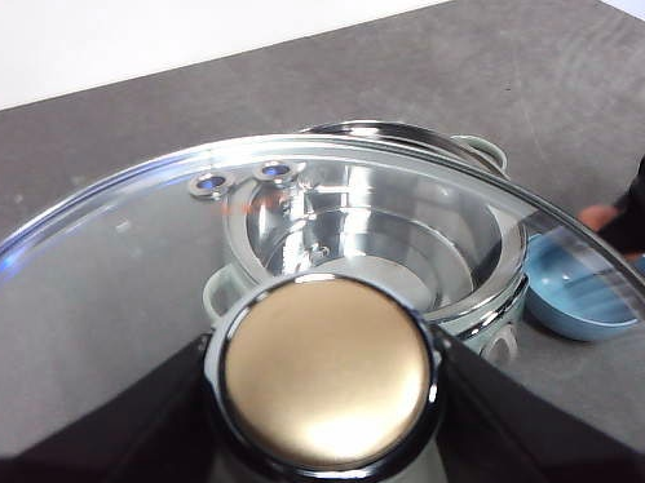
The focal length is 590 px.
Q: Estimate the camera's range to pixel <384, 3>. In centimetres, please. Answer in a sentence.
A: The camera sees pixel <384, 3> at a depth of 100.0 cm.
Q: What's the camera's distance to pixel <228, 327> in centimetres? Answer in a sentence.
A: The picture puts pixel <228, 327> at a depth of 9.8 cm.
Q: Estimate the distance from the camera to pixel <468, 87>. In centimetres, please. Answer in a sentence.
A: The depth of pixel <468, 87> is 84.0 cm.
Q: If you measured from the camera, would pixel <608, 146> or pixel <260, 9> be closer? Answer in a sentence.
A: Of pixel <608, 146> and pixel <260, 9>, nearest the camera position is pixel <608, 146>.
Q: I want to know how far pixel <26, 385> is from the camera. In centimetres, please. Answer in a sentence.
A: From the viewpoint of this photo, pixel <26, 385> is 46.6 cm away.
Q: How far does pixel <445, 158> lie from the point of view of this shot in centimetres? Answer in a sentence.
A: The picture puts pixel <445, 158> at a depth of 20.4 cm.
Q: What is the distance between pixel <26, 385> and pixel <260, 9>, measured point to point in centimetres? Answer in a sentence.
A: distance from pixel <26, 385> to pixel <260, 9> is roughly 64.4 cm
